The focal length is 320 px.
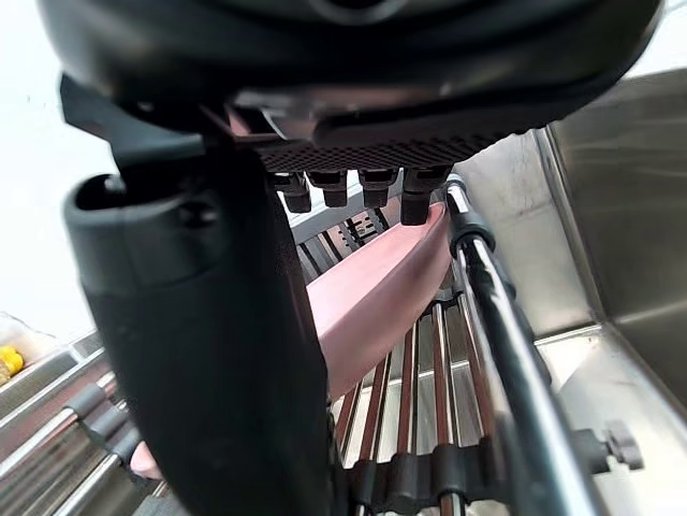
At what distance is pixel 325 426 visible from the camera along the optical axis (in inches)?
2.96

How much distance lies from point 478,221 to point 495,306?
0.044 metres

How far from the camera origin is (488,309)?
0.073 metres

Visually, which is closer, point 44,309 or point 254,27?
point 254,27

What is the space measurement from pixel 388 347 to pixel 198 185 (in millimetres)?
81

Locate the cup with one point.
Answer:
(377,290)

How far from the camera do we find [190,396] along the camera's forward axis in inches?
2.08

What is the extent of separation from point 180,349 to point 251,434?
0.021 metres

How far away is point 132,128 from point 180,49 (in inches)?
0.59

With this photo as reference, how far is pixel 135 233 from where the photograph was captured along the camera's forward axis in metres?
0.045

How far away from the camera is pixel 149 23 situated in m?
0.041

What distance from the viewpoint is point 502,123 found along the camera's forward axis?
0.193 ft

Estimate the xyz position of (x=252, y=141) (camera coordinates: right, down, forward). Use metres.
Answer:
(-0.018, -0.022, 0.061)

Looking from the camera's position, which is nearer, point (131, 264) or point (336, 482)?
point (131, 264)

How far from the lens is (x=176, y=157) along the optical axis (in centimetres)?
5.0

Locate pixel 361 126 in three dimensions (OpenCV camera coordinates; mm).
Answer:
(2, -24, 57)

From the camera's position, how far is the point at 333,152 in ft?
0.234

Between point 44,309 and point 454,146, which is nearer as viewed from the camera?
point 454,146
